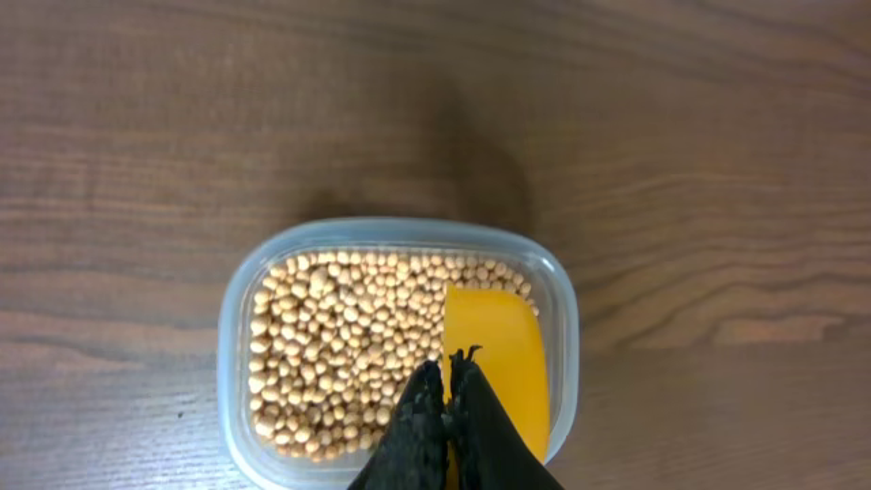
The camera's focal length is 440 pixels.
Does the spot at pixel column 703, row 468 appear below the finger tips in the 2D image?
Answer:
Yes
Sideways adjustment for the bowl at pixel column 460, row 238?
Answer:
Right 13 millimetres
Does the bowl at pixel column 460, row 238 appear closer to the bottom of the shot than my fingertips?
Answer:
No
